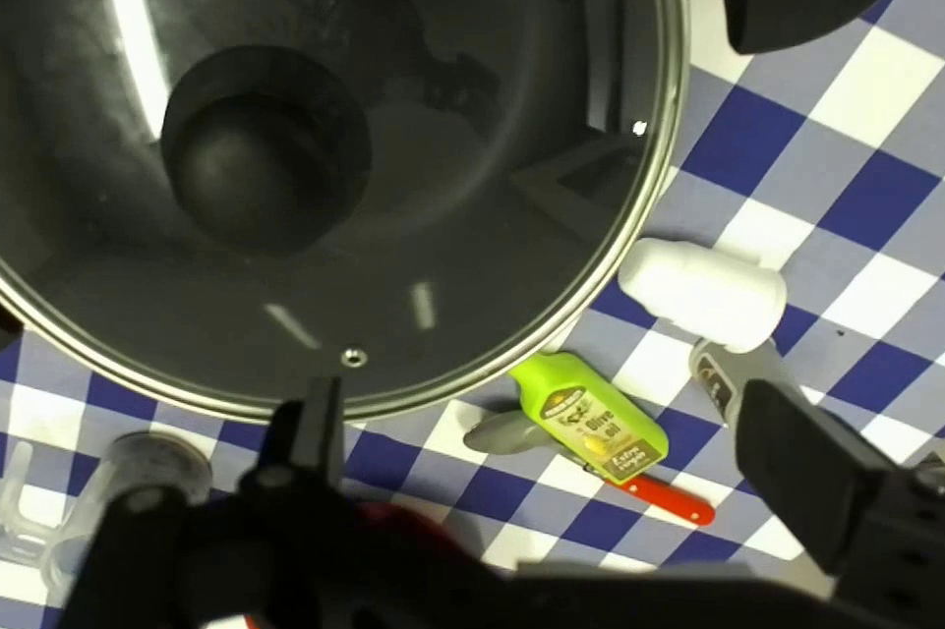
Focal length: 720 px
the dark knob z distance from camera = 0.183 m.
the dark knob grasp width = 0.041 m.
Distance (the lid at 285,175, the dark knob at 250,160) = 0.010 m.
